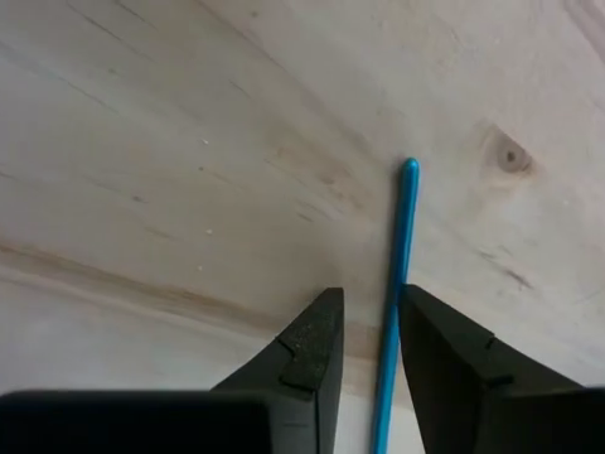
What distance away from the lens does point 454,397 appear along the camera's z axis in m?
0.067

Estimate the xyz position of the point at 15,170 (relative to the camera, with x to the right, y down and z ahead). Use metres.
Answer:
(-0.053, -0.010, 0.079)

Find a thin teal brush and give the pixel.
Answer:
(396, 290)

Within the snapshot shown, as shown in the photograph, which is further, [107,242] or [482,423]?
[107,242]

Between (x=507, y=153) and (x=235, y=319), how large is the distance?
85 millimetres

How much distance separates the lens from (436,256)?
11.4cm

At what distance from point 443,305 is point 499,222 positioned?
0.044 metres

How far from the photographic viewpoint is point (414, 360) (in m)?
0.089

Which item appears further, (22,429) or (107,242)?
(107,242)

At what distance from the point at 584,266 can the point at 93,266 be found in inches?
5.89

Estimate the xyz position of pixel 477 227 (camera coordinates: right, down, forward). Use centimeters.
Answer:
(5.1, 0.0, 11.5)

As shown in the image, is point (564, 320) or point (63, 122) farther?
point (564, 320)

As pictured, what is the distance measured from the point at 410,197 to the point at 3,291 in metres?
0.092

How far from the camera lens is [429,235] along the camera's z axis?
111mm

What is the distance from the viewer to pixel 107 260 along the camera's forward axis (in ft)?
0.295

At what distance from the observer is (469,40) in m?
0.094

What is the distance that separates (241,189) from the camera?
0.302 feet

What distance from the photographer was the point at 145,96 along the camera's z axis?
8.0 centimetres
